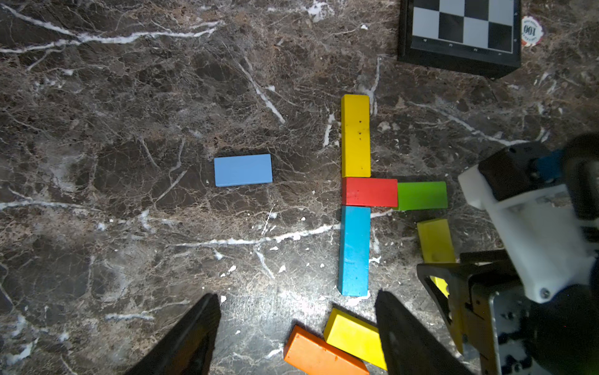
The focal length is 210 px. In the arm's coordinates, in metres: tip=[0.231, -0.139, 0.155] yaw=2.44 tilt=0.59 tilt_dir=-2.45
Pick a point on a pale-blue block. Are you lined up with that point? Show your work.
Pale-blue block: at (352, 285)
Going straight down, the gripper lands at: (280, 244)
Gap right in the image ≈ 0.077 m
Gap up in the image ≈ -0.038 m
Image right, in the arm's axes = (cos(yaw), sin(yaw)) = (cos(2.44), sin(2.44)) = (-0.764, 0.645)
Image up, in the arm's axes = (-sin(yaw), cos(yaw)) = (-0.645, -0.764)
Move = gap right × image right + gap up × image up = 0.077 × (-0.764, 0.645) + (-0.038) × (-0.645, -0.764) = (-0.034, 0.079) m
Target = tip + move = (0.231, -0.139) + (-0.034, 0.079) = (0.197, -0.060) m
Distance to move = √((-0.034)² + 0.079²) = 0.086 m
Lined up (within 0.02 m)? 0.086 ≥ 0.02, so no
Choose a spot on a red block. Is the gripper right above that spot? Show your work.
Red block: at (362, 192)
Going straight down, the gripper lands at: (280, 244)
Gap right in the image ≈ 0.091 m
Gap up in the image ≈ 0.056 m
Image right, in the arm's axes = (cos(yaw), sin(yaw)) = (cos(2.44), sin(2.44)) = (-0.764, 0.645)
Image up, in the arm's axes = (-sin(yaw), cos(yaw)) = (-0.645, -0.764)
Move = gap right × image right + gap up × image up = 0.091 × (-0.764, 0.645) + 0.056 × (-0.645, -0.764) = (-0.106, 0.016) m
Target = tip + move = (0.231, -0.139) + (-0.106, 0.016) = (0.125, -0.123) m
Distance to move = √((-0.106)² + 0.016²) = 0.107 m
Lined up (within 0.02 m)? 0.107 ≥ 0.02, so no
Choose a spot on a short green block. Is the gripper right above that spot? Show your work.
Short green block: at (419, 196)
Going straight down, the gripper lands at: (280, 244)
Gap right in the image ≈ 0.158 m
Gap up in the image ≈ 0.051 m
Image right, in the arm's axes = (cos(yaw), sin(yaw)) = (cos(2.44), sin(2.44)) = (-0.764, 0.645)
Image up, in the arm's axes = (-sin(yaw), cos(yaw)) = (-0.645, -0.764)
Move = gap right × image right + gap up × image up = 0.158 × (-0.764, 0.645) + 0.051 × (-0.645, -0.764) = (-0.154, 0.063) m
Target = tip + move = (0.231, -0.139) + (-0.154, 0.063) = (0.077, -0.076) m
Distance to move = √((-0.154)² + 0.063²) = 0.166 m
Lined up (within 0.02 m)? 0.166 ≥ 0.02, so no
